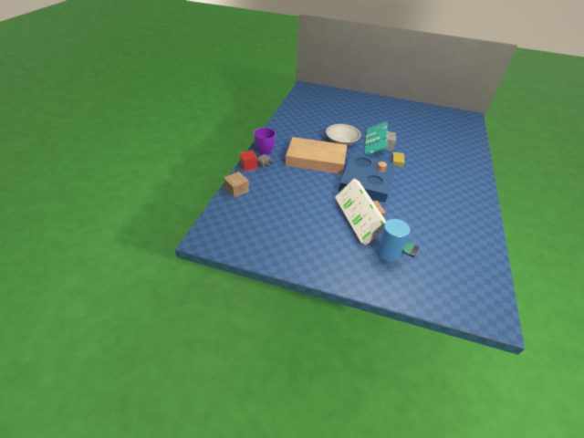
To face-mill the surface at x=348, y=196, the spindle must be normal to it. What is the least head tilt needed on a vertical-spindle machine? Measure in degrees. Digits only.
50

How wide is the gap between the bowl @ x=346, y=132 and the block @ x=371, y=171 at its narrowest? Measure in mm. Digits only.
57

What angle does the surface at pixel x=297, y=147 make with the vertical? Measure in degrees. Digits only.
90

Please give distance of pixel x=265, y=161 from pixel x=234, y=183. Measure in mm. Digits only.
149

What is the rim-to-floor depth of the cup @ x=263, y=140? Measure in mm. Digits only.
62

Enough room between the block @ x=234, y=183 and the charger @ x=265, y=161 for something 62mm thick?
yes

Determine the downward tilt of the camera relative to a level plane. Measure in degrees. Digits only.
44

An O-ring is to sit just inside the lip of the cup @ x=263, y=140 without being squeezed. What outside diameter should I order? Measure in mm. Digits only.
62

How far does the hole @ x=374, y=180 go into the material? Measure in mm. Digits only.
6

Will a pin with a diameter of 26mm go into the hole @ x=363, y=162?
yes

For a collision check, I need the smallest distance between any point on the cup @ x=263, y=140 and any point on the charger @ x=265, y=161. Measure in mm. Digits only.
21

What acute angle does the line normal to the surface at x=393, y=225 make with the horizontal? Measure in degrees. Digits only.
90

